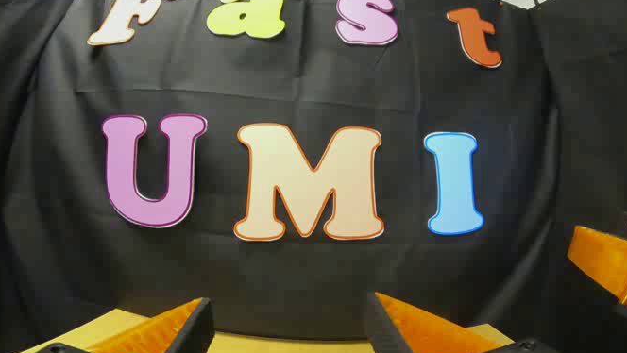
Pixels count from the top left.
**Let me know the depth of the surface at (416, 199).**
The depth is 67.7 cm.

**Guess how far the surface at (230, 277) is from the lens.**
That's 61.9 cm.

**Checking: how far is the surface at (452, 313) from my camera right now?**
That's 67.2 cm.

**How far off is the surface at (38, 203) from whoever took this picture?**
It's about 56.3 cm away.

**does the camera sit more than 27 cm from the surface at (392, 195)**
yes

